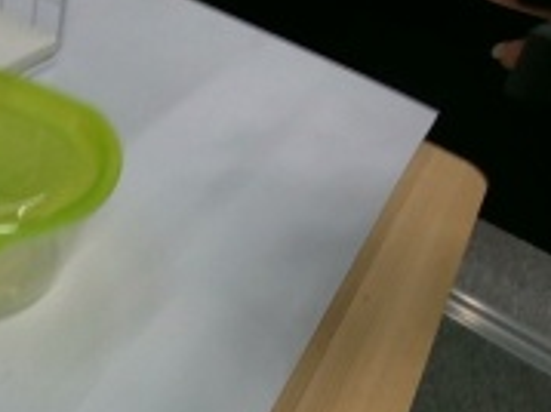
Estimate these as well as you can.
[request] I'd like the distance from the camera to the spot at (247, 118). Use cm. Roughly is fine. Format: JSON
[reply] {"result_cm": 44}
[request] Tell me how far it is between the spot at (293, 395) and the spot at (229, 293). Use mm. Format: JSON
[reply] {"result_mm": 54}
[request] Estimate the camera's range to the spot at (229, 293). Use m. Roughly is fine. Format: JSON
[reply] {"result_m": 0.31}
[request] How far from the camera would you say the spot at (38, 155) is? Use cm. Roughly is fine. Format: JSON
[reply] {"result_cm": 25}
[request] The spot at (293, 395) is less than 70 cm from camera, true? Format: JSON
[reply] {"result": true}
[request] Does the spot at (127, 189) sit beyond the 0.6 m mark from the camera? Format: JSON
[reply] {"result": false}
